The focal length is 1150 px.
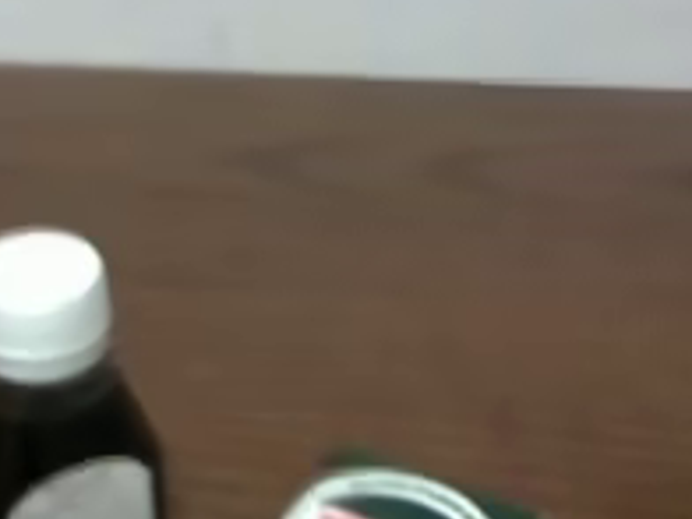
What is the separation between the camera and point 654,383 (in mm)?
404

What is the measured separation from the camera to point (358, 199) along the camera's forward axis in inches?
19.80

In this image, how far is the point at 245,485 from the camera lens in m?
0.349

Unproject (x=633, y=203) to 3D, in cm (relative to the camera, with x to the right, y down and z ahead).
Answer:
(12.5, -2.5, 51.2)

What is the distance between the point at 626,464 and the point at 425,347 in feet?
0.270

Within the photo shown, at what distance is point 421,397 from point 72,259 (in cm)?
17.2

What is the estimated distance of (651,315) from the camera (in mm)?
440

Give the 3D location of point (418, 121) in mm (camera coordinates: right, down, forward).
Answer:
(34, -68, 572)

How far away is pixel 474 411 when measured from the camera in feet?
1.268

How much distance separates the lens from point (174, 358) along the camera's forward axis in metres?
0.401

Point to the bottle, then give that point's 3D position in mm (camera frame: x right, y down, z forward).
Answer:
(51, 496), at (-67, 53, 253)

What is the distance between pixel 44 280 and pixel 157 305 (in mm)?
187

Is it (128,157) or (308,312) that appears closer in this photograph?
(308,312)

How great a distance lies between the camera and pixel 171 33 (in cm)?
60.1

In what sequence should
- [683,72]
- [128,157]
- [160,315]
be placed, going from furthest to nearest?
[683,72] > [128,157] > [160,315]

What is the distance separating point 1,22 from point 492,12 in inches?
10.11

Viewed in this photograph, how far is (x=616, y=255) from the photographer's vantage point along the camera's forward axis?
477mm

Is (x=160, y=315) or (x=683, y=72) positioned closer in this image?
(x=160, y=315)
